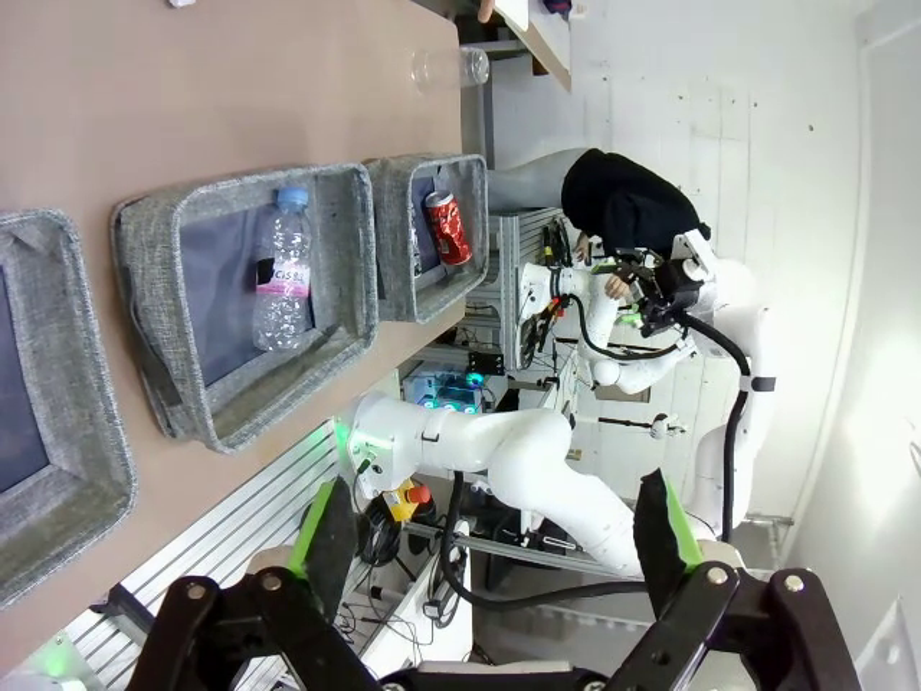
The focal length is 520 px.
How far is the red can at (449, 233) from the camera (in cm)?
91.7
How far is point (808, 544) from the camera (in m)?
3.224
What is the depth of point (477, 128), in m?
3.414
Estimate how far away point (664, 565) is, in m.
0.110
